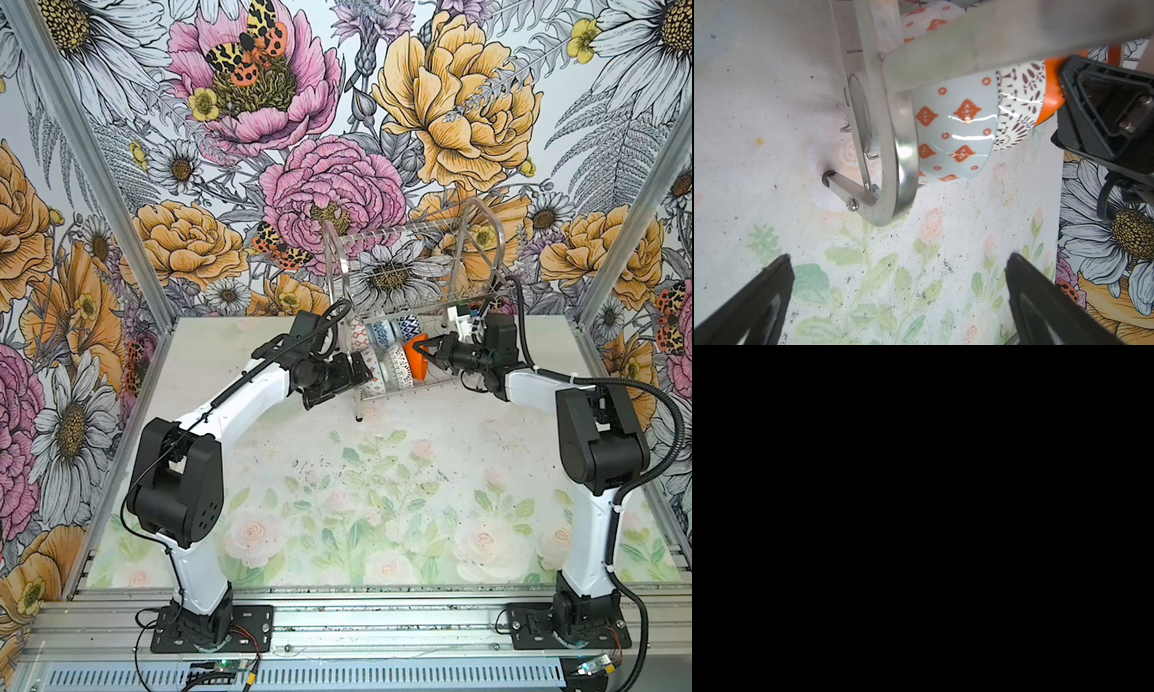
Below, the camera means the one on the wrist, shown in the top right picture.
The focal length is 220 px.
> To center the dish rack at [902, 164] on the gripper's axis, what sideways and vertical motion is required?
1. right by 2 millimeters and up by 43 millimeters
2. right by 2 millimeters and down by 43 millimeters
1
> How far in front of the tool tip does the dish rack at [902, 164] sit along the approach axis, ignoring sideways offset? A rough figure will do.
11 millimeters
